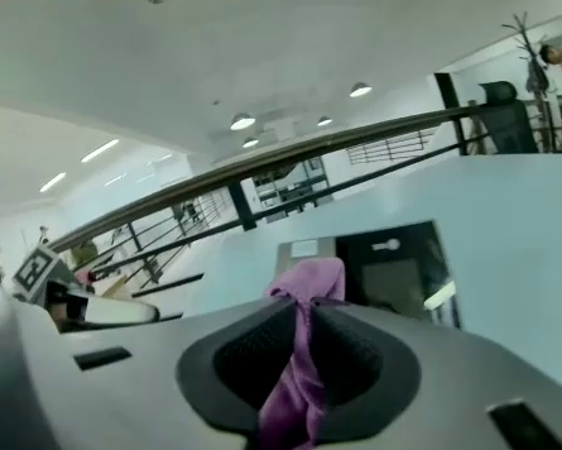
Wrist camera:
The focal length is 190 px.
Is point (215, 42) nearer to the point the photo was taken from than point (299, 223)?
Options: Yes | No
No
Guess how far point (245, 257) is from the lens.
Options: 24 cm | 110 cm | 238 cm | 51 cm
51 cm
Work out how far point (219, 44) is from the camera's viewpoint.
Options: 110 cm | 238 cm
238 cm
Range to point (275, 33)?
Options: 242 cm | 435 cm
242 cm
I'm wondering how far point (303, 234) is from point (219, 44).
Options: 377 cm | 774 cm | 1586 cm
377 cm
